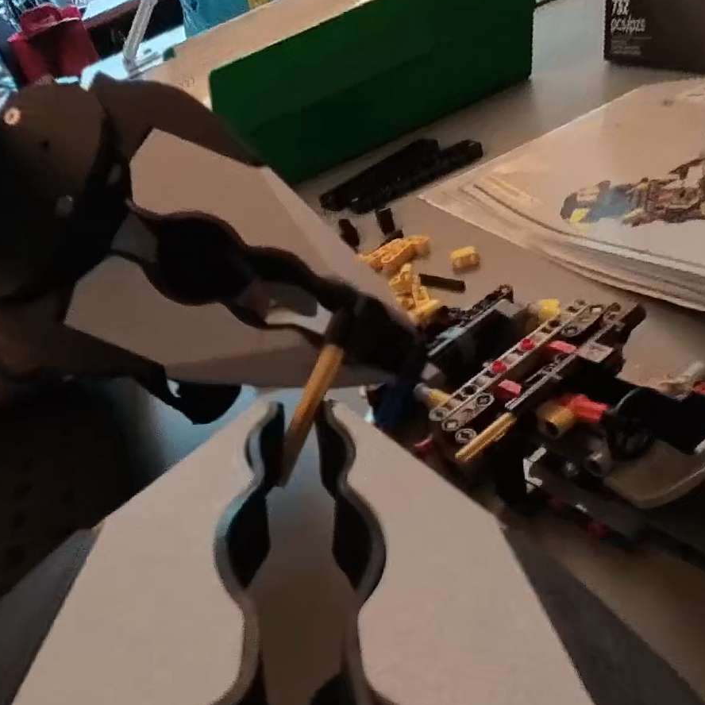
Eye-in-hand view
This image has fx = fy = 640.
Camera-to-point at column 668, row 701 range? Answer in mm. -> about 67 mm
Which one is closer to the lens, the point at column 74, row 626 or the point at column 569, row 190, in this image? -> the point at column 74, row 626
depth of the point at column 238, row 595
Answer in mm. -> about 86 mm
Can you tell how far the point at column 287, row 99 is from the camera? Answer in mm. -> about 535 mm
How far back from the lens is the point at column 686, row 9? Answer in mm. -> about 508 mm
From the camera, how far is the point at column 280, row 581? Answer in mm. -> about 225 mm
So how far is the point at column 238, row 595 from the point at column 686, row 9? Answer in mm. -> about 550 mm
